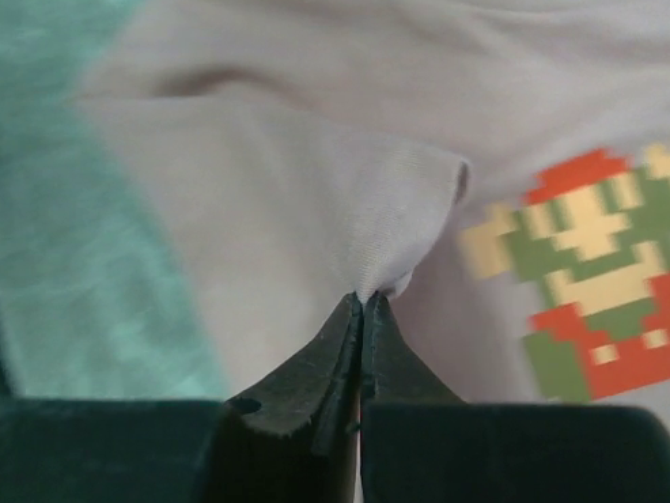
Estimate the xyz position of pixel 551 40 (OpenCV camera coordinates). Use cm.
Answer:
(7.9, -7.8, 18.8)

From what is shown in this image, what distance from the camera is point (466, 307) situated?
0.216 metres

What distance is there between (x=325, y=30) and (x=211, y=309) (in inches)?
5.02

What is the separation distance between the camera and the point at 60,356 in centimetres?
26.3

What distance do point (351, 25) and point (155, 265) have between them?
13.4cm

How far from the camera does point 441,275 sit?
21.6 cm

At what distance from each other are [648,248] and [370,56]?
0.429 feet

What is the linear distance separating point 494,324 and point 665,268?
6.9 cm

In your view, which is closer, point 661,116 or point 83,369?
point 661,116

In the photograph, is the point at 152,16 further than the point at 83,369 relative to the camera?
No

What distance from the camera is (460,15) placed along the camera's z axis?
0.194m

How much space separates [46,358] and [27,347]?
10 millimetres

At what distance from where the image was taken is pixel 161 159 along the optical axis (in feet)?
0.777

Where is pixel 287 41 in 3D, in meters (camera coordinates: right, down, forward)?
(-0.019, -0.084, 0.214)

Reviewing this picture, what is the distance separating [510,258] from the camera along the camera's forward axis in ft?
0.682

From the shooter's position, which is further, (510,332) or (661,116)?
(510,332)

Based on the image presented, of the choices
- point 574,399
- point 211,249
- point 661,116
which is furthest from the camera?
point 211,249

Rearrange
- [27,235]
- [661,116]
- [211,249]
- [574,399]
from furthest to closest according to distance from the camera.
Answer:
[27,235] > [211,249] > [574,399] > [661,116]

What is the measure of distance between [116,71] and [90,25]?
2.6 cm

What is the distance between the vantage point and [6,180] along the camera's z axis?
262 mm

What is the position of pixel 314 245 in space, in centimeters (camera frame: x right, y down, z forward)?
(-0.8, -0.3, 22.3)

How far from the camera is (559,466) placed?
31 millimetres

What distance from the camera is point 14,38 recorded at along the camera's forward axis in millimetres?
248
